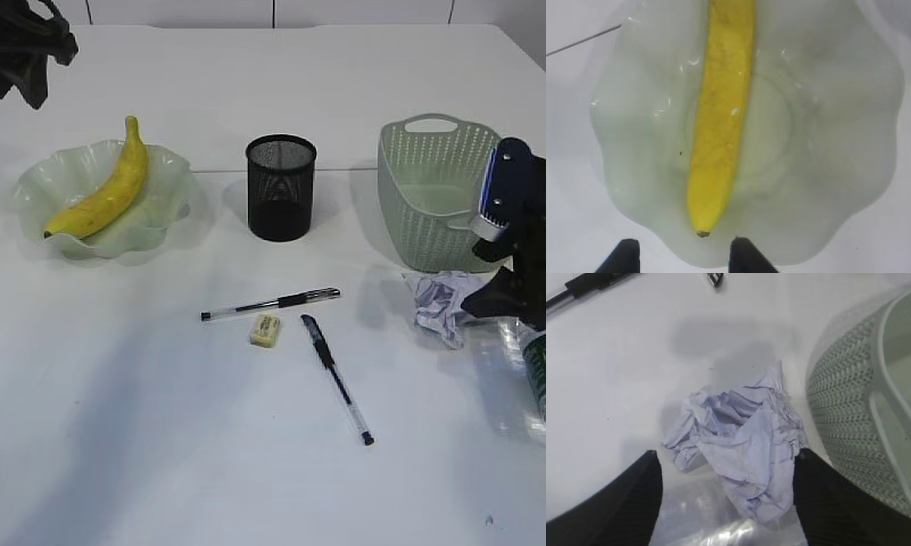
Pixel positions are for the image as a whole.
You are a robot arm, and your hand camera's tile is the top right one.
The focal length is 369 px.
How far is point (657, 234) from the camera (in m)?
0.268
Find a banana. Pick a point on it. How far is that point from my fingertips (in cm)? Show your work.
Where the fingertips would meet: at (684, 265), depth ~ 12.0 cm
Banana: at (718, 113), depth ~ 28.3 cm
Ahead = object depth - fingertip depth = 28.3 - 12.0 = 16.3 cm
Right of the fingertips ~ 2.9 cm
Down from the fingertips ~ -7.4 cm
Straight-line distance = sqrt(ahead**2 + right**2 + down**2) = sqrt(16.3**2 + 2.9**2 + (-7.4)**2) = 18.1 cm
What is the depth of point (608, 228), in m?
0.335
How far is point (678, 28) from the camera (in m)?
0.288
